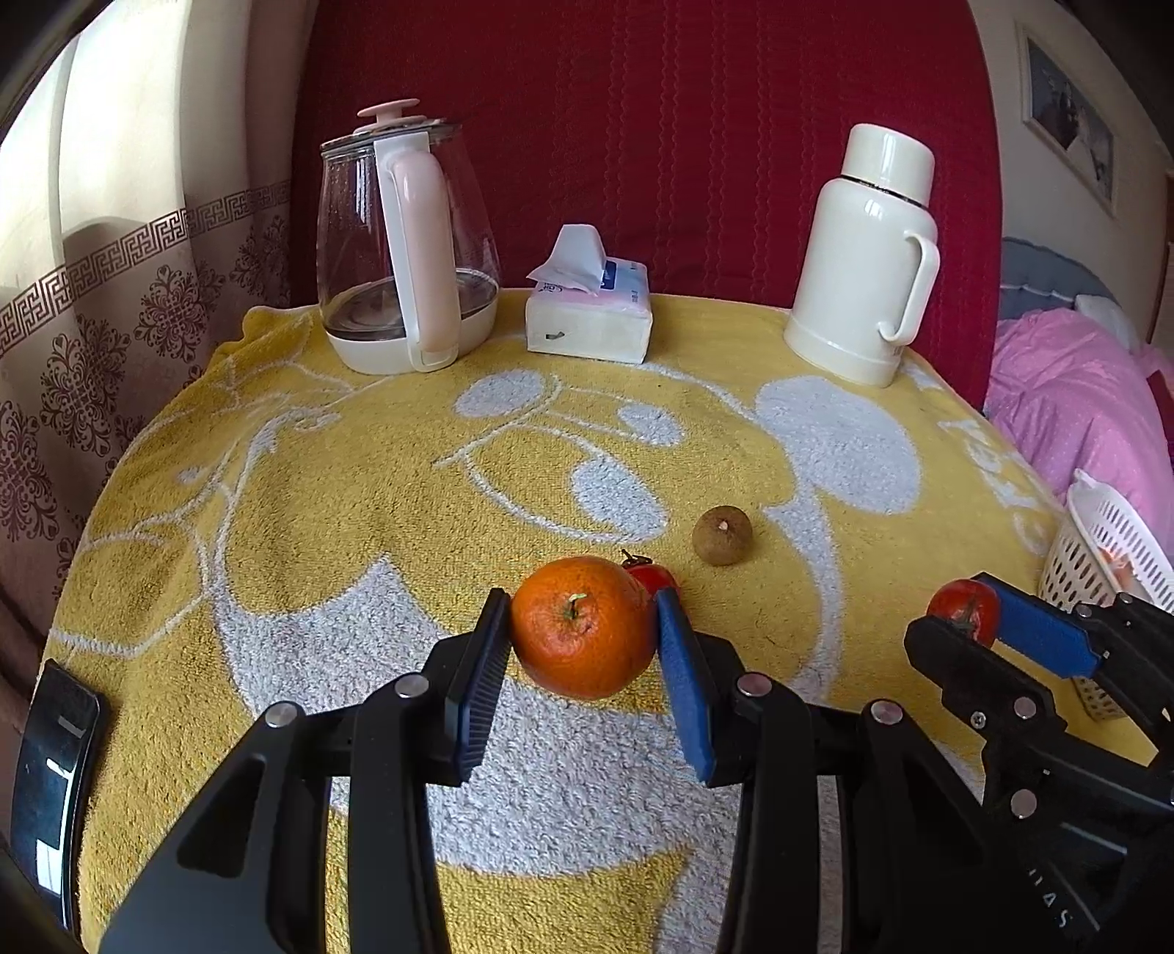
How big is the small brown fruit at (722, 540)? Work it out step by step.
True size: about 2.6 cm
Opposite edges: (722, 505), (722, 565)
Size in pixels = 565 - 505 = 60 px
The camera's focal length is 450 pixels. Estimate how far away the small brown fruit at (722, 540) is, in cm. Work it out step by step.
Depth = focal length * true size / size in pixels = 450 * 2.6 / 60 = 19.5 cm
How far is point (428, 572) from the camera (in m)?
0.183
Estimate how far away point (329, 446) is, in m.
0.233
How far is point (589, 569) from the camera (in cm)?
11.1
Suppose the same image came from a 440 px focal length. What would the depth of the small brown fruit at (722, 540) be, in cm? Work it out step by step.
Depth = focal length * true size / size in pixels = 440 * 2.6 / 60 = 19.1 cm
